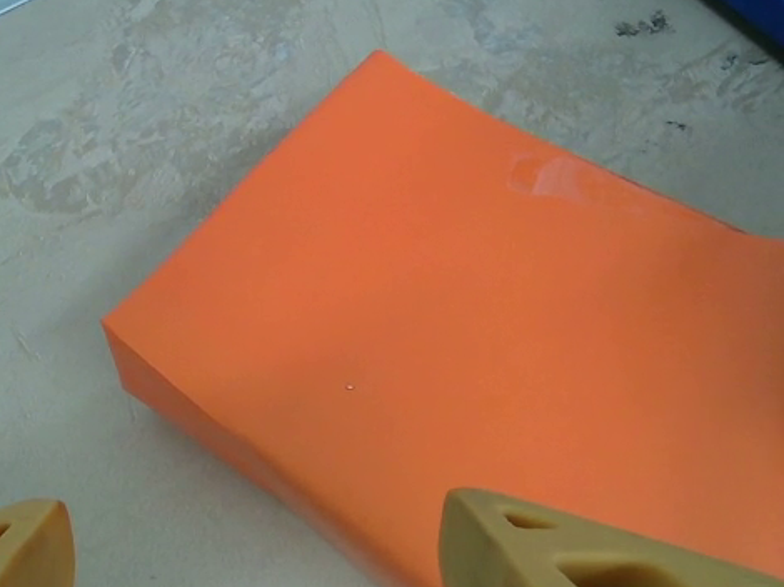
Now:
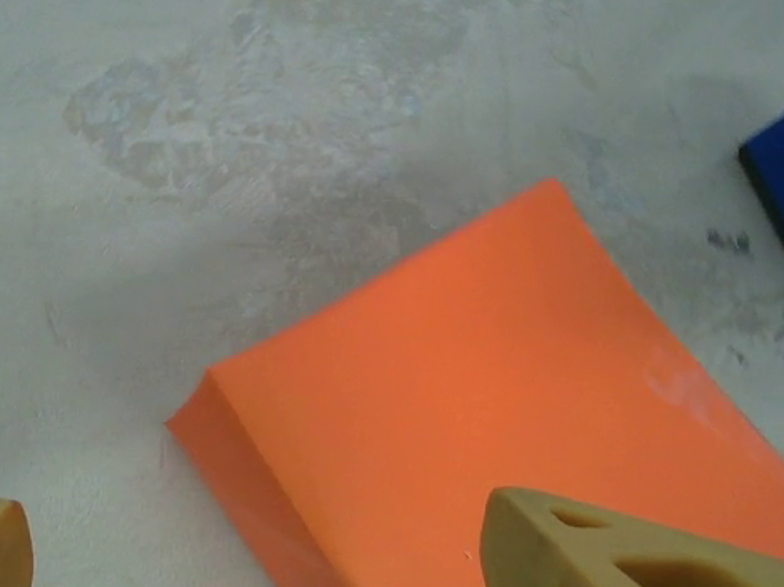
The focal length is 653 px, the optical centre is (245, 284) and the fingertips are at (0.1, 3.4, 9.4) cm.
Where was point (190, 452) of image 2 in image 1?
[148, 400]
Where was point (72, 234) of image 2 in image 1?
[22, 273]
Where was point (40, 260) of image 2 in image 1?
[2, 302]
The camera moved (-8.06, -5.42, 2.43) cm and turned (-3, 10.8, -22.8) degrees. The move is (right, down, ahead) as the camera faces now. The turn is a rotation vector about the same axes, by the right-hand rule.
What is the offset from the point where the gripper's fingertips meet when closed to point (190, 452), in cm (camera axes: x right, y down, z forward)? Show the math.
Match in image 1: (148, 400)
Lens distortion: small
With the camera's turn undone = (148, 400) rotated by (3, -10.8, 22.8) degrees = (-12, 297)
Shift in x = -12 - 190 = -202 px
Pixels from centre = -12 - 245 = -257 px
Depth = (focal length * move right - pixels from centre * move ahead) / shift = (653 * (-8.06) - (-257) * 2.43) / (-202) = (-5263.18 - (-624.51)) / (-202) = -4638.67 / (-202) = 23.0 cm
Right of the camera = (x - centre x) * depth / focal length = (190 - 245) * 23.0 / 653 = -1.9 cm
Down from the camera = (y - centre y) * depth / focal length = (452 - 284) * 23.0 / 653 = 5.9 cm
Offset = (right, down, depth) - fingertips = (-1.9, 5.9, 23.0) - (0.1, 3.4, 9.4) = (-2.0, 2.5, 13.6) cm
Between the fingers? no
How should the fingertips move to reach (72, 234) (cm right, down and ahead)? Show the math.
Match in image 1: (22, 273)
Lens distortion: small
With the camera's turn undone = (22, 273) rotated by (3, -10.8, 22.8) degrees = (-94, 118)
Shift in x = -94 - 72 = -166 px
Pixels from centre = -94 - 245 = -339 px
Depth = (focal length * move right - pixels from centre * move ahead) / shift = (653 * (-8.06) - (-339) * 2.43) / (-166) = (-5263.18 - (-823.77)) / (-166) = -4439.41 / (-166) = 26.7 cm
Right of the camera = (x - centre x) * depth / focal length = (72 - 245) * 26.7 / 653 = -7.1 cm
Down from the camera = (y - centre y) * depth / focal length = (234 - 284) * 26.7 / 653 = -2.0 cm
Offset = (right, down, depth) - fingertips = (-7.1, -2.0, 26.7) - (0.1, 3.4, 9.4) = (-7.2, -5.4, 17.3) cm
Between the fingers? no
